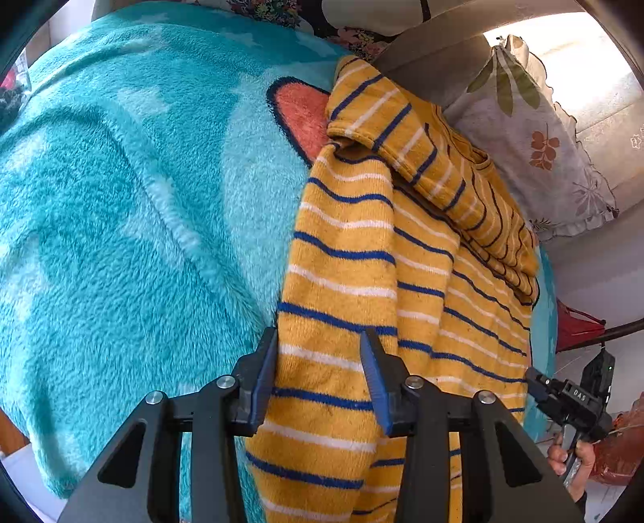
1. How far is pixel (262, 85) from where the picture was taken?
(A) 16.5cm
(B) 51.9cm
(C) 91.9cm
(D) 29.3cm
A
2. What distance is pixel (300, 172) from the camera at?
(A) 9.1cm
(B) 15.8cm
B
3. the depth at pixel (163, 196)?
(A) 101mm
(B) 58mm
A
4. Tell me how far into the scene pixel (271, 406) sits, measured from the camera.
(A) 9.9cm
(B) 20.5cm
A
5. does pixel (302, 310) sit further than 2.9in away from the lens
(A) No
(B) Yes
B
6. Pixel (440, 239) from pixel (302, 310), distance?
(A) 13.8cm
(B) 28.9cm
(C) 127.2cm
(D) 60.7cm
A
